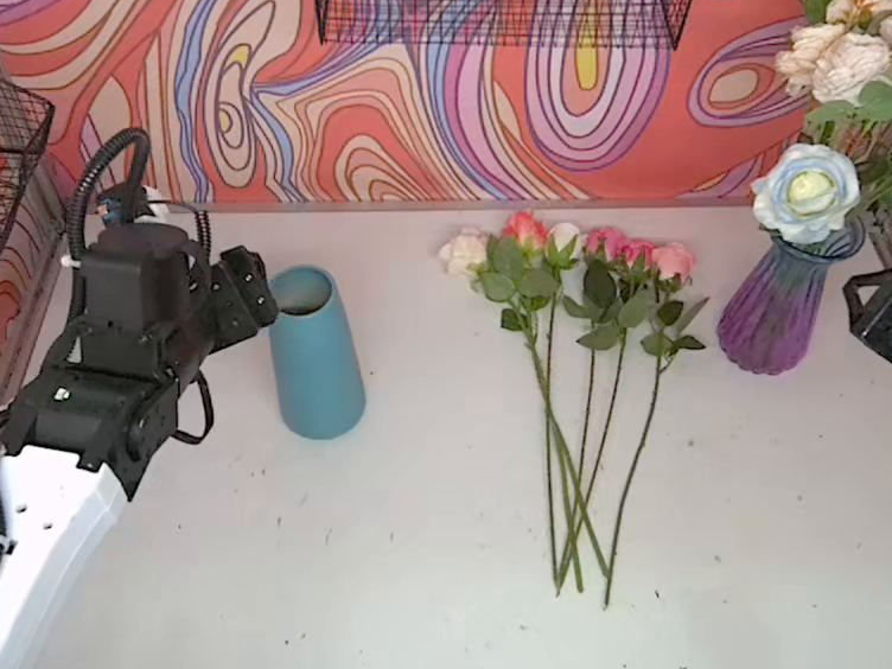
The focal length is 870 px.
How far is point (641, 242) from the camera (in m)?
1.152
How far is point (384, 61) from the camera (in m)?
1.111
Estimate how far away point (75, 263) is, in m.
0.541
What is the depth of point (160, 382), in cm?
55.6
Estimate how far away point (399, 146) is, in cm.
120.3
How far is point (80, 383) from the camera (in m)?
0.520
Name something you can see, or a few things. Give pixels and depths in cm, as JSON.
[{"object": "white blue-edged rose stem", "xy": [810, 191], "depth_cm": 72.2}]
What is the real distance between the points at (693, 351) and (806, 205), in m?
0.356
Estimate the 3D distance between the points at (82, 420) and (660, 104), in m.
0.891
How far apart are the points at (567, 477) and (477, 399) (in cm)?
14.0
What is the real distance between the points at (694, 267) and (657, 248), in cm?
5.5
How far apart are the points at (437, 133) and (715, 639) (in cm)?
71.1
